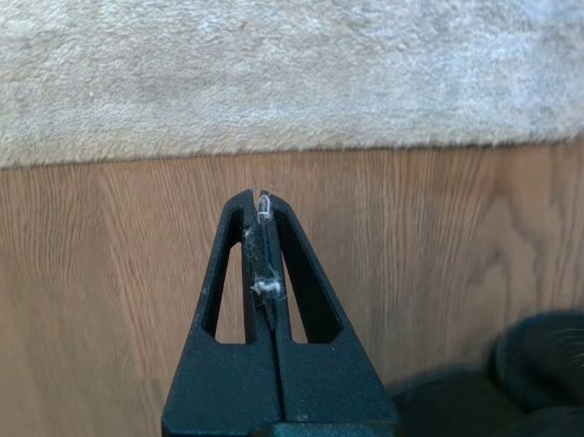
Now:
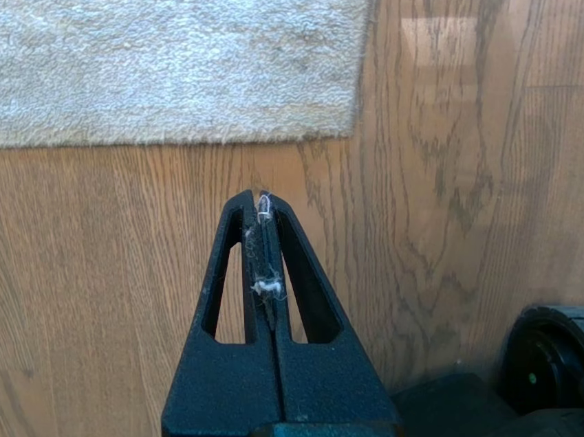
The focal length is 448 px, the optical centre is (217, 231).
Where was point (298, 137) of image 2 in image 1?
[571, 137]
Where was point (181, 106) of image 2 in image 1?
[454, 108]
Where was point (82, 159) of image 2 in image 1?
[326, 163]
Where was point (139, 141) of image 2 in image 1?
[400, 144]
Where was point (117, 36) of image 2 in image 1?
[394, 37]
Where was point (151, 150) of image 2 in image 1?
[402, 153]
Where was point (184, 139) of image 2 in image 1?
[452, 142]
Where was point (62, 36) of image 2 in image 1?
[336, 38]
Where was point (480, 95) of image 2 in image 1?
out of view
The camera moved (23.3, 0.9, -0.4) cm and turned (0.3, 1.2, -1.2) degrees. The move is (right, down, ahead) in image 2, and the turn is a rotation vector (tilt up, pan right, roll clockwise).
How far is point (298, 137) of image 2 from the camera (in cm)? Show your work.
In image 1: (571, 137)
Lens distortion: too large to triangulate
Depth ~ 40.2 cm
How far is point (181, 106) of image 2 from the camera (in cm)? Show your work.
In image 1: (454, 108)
Lens distortion: small
With the camera's turn undone = (454, 108) rotated by (-0.3, -1.2, 1.2) degrees = (444, 117)
Shift in x = 444 - 181 = 263 px
Pixels from centre = 444 - 217 = 227 px
Depth = (focal length * move right - pixels from centre * move ahead) / shift = (448 * 23.3 - 227 * (-0.4)) / 263 = (10438.4 - (-90.8)) / 263 = 10529.2 / 263 = 40.0 cm
